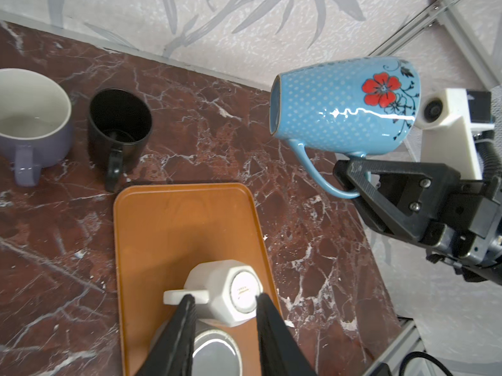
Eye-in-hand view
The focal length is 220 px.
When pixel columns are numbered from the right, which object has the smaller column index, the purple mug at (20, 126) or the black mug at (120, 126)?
the black mug

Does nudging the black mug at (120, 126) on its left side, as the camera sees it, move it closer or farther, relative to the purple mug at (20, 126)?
farther

